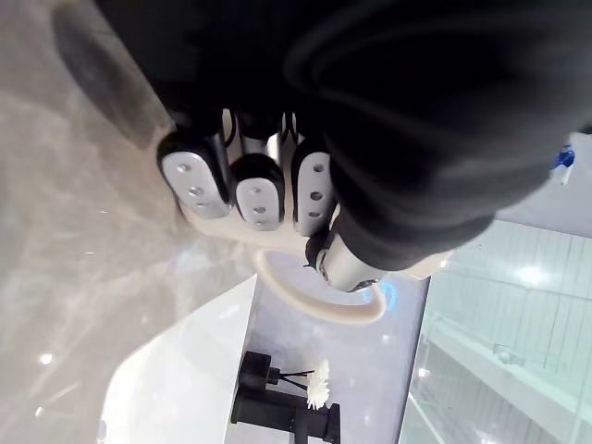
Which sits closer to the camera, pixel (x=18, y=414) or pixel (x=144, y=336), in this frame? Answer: Pixel (x=18, y=414)
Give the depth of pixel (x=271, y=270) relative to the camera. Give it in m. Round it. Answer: Around 0.17 m
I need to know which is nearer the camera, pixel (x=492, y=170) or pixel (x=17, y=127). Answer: Pixel (x=492, y=170)
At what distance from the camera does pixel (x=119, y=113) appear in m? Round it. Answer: Around 0.12 m
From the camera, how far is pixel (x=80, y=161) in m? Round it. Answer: Around 0.11 m
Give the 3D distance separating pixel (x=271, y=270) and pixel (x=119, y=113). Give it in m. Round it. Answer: Around 0.11 m
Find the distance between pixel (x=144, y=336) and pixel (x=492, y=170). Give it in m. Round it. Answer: Around 0.20 m
